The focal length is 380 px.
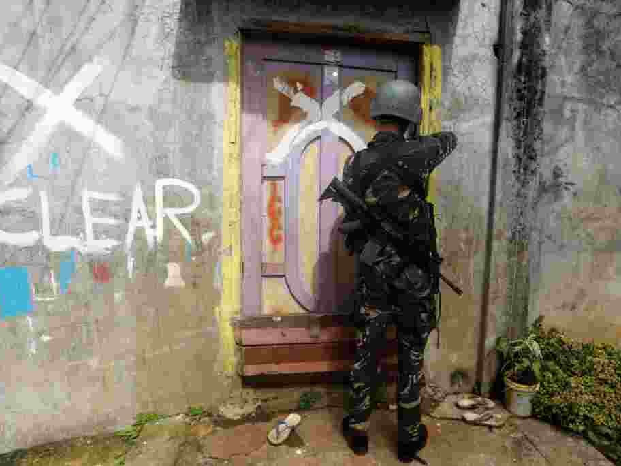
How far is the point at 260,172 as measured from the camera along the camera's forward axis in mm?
2691

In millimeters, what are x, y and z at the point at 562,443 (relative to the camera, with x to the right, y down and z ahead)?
(1666, 1393, 2517)

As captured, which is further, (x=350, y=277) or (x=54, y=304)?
(x=350, y=277)

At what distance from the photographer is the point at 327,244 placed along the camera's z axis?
2.87 metres

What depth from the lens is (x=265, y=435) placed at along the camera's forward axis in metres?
2.50

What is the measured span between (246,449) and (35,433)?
134cm

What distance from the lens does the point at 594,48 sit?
9.70 ft

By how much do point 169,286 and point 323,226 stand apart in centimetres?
115

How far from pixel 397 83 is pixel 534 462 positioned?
243cm

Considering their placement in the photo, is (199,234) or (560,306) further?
(560,306)

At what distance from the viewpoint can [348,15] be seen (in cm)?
261

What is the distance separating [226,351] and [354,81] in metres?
2.15

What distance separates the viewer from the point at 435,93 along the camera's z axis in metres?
2.78

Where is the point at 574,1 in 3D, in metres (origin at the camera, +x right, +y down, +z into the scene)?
(1.99, -1.75, 2.88)

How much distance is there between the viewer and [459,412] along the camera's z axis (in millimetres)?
2785

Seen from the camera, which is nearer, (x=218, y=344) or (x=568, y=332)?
(x=218, y=344)

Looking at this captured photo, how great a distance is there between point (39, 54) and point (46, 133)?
46cm

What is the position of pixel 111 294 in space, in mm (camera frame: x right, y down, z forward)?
(-1284, 398, 2457)

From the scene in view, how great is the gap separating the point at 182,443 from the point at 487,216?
2.66 m

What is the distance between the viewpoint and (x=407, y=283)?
222 cm

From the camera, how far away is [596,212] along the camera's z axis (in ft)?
10.2
